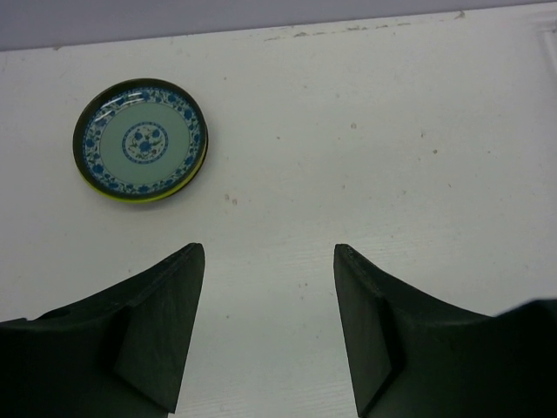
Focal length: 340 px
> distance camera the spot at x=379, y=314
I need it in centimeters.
It's roughly 8.3 cm from the lens.
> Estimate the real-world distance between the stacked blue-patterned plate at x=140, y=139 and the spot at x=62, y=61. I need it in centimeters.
Roughly 17.3 cm.
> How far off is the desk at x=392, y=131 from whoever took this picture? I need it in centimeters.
It's 43.2 cm away.
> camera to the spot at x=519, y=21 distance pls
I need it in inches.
Its depth is about 18.7 in.
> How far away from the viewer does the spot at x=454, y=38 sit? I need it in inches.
I'd say 18.4 in.
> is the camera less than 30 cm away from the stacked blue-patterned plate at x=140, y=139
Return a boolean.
false
